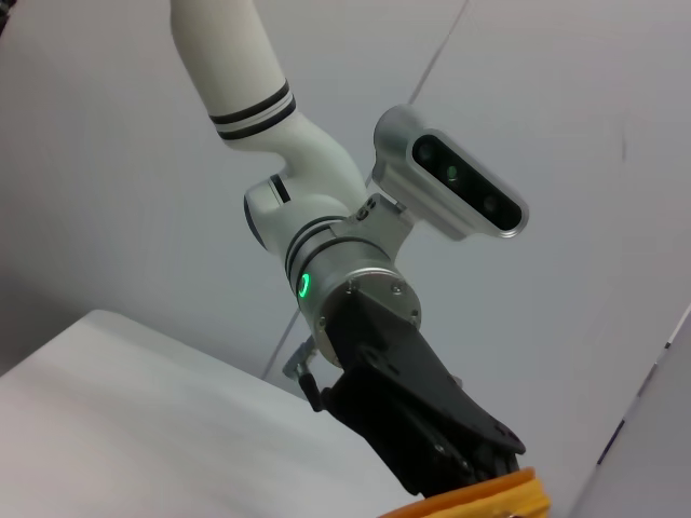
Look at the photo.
> Point column 107, row 173 closer than point column 187, row 501? True or false?
false
> Using depth, how far is point column 116, row 134 from point column 107, row 173 in centimetres? Tell me briefly.
It comes to 4.2 cm.
> What's the depth to point column 56, row 96 in centimetres? Tell me briefly.
About 67.6 cm.
> Looking at this photo, what's the depth of point column 165, row 486 in centimetres? Tell me briefly.
Estimated at 46.6 cm.
> Between point column 108, row 78 and point column 56, row 96, how far is it in centimetres? Tell me briefly.
Somewhere around 5.6 cm.
> Quick one: depth of point column 122, row 159 in centimetres? Tell me briefly.
It's about 69.6 cm away.
> the depth at point column 108, row 78 in centimetres? Tell me briefly.
It's about 67.8 cm away.
> I'd like the distance from the camera to point column 116, row 134. Answer in centimetres. Tell me briefly.
69.0 cm or so.
